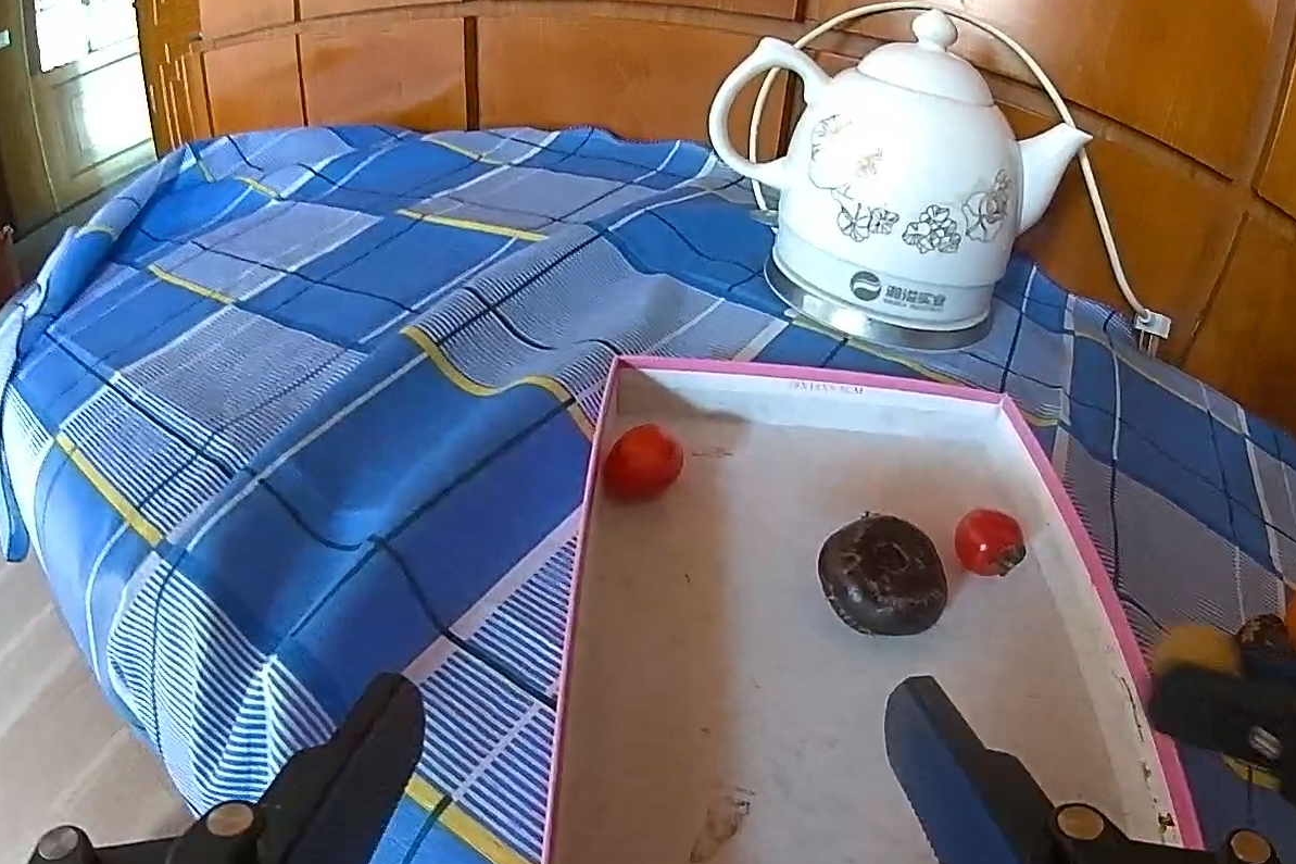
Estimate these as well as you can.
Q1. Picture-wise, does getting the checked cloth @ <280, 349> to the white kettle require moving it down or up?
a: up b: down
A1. a: up

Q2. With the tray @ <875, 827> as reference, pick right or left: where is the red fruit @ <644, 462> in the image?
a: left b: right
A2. a: left

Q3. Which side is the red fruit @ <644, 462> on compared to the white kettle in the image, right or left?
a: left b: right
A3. a: left

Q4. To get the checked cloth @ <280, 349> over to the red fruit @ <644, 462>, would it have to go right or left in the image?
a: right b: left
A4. a: right

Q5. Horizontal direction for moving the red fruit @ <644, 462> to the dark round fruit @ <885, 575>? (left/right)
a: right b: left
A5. a: right

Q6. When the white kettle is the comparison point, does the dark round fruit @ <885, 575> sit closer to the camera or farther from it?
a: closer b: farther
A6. a: closer

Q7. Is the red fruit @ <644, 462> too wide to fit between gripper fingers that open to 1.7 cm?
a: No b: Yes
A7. b: Yes

